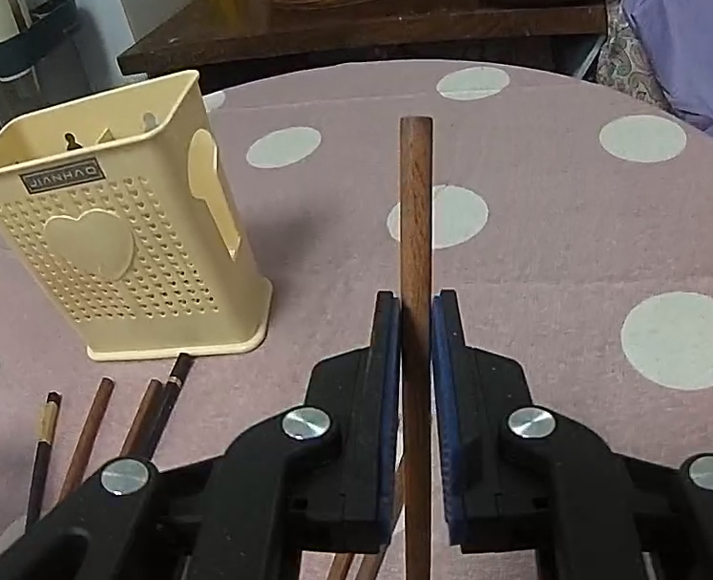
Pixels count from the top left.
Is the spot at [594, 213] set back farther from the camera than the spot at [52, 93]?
nope
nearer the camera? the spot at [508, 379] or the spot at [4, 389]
the spot at [508, 379]
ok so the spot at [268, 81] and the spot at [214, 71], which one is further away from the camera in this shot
the spot at [214, 71]
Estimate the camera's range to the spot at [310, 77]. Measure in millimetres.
636 millimetres
